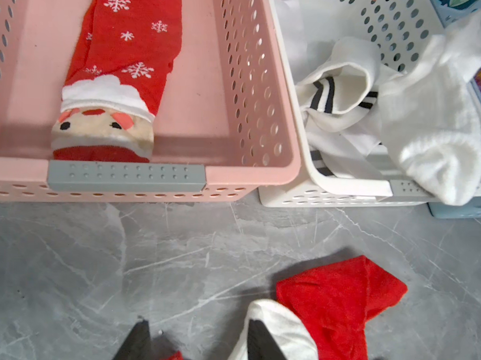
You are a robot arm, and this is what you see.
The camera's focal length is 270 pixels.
Fingertips to the plain white sock at pixel (431, 118): how far?
Answer: 22.2 cm
